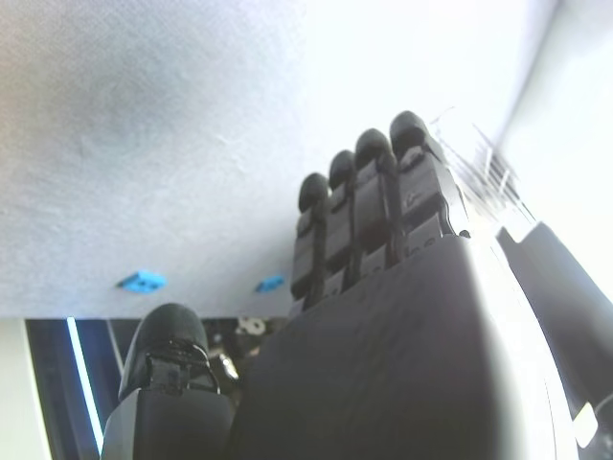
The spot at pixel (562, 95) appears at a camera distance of 0.394m.
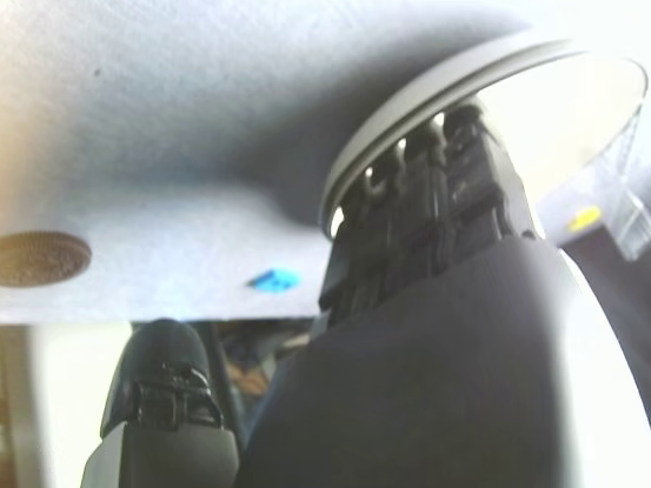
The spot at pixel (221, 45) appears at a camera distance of 0.131m.
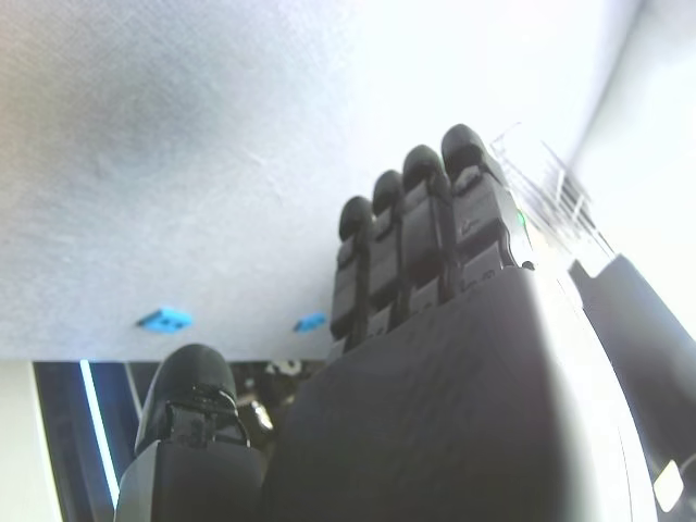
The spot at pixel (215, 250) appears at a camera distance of 0.302m.
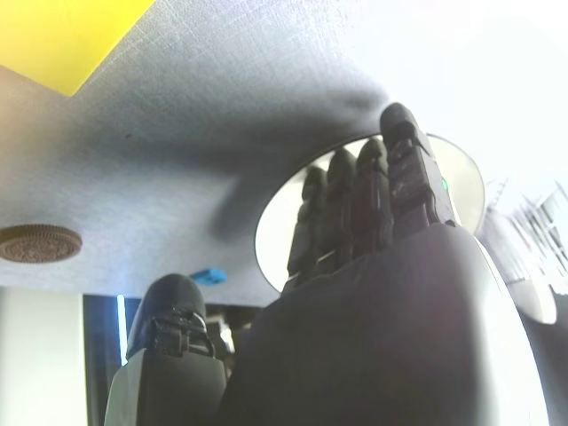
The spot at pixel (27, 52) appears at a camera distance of 0.076m.
